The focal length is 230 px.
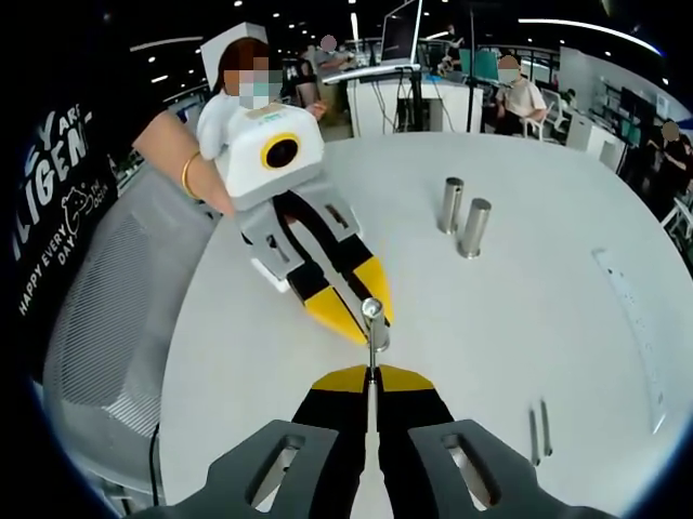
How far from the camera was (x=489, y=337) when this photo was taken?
6.65 inches

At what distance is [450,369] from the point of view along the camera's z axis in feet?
0.521

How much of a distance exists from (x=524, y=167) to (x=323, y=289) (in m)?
0.476

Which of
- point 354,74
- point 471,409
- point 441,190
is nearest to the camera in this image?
point 471,409

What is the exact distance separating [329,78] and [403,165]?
1.117 feet

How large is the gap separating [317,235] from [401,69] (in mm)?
556

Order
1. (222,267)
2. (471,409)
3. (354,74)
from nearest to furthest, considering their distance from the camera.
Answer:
(471,409)
(222,267)
(354,74)

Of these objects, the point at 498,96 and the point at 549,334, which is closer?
the point at 549,334

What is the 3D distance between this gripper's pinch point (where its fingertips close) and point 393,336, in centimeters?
6.4

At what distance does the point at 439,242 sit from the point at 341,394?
8.14 inches

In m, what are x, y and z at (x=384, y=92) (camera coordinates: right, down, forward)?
(0.193, -1.349, 1.423)

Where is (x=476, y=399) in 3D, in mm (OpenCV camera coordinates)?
(90, 105, 138)

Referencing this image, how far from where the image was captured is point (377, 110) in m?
1.559

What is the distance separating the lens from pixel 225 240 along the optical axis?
0.302m

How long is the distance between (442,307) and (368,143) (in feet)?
1.367

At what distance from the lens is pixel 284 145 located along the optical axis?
12.0cm

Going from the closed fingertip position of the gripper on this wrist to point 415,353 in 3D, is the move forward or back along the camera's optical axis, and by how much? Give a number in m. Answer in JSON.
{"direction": "forward", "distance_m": 0.047}

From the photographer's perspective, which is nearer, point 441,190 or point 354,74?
point 441,190

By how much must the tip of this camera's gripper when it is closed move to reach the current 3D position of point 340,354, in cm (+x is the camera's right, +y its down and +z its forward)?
(-2.0, 1.4, 5.5)

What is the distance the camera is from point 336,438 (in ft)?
0.166

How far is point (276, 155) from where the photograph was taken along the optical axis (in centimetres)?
12.3

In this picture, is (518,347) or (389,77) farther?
(389,77)

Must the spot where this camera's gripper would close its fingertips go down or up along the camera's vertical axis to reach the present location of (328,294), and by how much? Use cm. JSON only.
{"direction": "up", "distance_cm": 4.2}

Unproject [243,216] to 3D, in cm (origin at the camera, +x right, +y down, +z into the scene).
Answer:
(-8.7, -3.5, 15.1)

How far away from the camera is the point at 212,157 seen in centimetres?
11.7

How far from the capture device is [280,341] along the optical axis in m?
0.193

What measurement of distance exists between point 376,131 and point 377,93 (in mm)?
348
